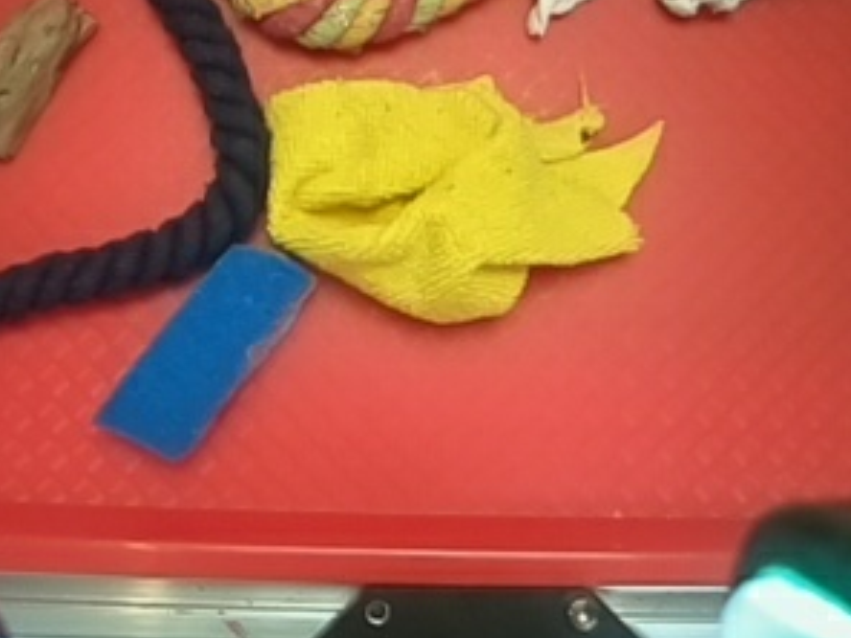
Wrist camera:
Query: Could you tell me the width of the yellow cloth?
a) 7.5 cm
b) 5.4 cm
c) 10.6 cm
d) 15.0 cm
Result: a
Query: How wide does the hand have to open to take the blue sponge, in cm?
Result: 2.9 cm
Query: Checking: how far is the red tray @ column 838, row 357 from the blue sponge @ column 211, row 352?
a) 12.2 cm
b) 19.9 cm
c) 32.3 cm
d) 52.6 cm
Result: b
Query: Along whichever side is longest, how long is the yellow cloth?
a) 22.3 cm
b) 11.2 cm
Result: b
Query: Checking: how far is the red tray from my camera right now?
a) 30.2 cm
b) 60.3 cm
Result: a
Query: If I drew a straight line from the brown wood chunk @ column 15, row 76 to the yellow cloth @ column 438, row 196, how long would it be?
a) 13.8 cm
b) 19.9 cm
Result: a
